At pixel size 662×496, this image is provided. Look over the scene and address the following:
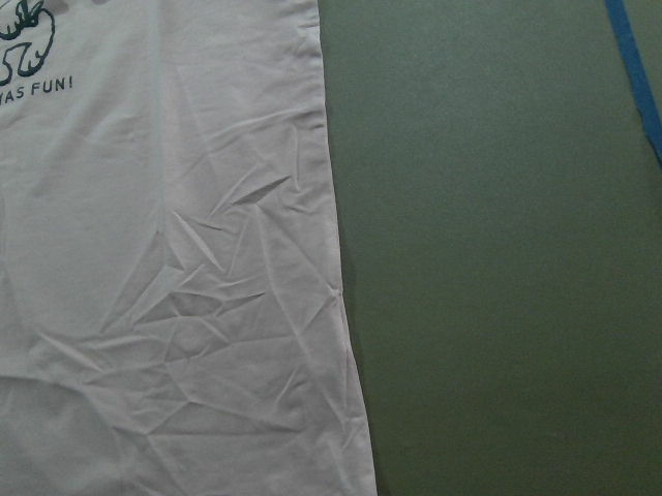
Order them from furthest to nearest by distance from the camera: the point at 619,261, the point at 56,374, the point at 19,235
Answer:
the point at 19,235
the point at 56,374
the point at 619,261

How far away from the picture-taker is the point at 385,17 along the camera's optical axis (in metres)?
0.31

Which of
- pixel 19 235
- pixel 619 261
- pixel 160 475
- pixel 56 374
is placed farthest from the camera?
pixel 19 235

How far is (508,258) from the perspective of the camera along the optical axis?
0.27m

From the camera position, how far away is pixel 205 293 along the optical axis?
0.956 feet

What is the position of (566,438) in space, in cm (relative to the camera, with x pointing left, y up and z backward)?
(-11.8, -9.7, -24.1)

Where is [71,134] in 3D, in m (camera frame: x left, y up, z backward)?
(0.182, 0.078, -0.334)

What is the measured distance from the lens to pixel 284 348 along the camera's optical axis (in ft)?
0.91

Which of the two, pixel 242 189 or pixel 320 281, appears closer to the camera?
pixel 320 281

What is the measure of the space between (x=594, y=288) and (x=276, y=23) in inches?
10.15

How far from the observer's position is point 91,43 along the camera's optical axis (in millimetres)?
349

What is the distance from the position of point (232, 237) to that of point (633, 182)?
0.23 metres

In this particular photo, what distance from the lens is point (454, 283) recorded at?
0.877 ft

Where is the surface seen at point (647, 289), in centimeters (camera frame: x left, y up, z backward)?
(-16.4, -2.3, -24.9)

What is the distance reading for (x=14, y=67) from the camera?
1.169 ft

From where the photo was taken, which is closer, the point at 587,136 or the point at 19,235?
the point at 587,136

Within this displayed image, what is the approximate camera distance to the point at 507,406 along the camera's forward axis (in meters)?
0.25

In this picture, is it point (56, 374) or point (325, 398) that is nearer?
point (325, 398)

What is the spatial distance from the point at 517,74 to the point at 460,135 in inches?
1.99

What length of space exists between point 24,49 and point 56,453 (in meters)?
0.29

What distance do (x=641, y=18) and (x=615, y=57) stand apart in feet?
0.10

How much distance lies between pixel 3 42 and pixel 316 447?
0.37m

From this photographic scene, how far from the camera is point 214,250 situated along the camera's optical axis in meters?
0.30
